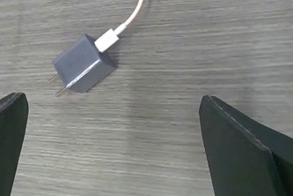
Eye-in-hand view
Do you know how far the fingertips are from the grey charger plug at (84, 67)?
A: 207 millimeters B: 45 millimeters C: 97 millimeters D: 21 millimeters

C: 97 millimeters

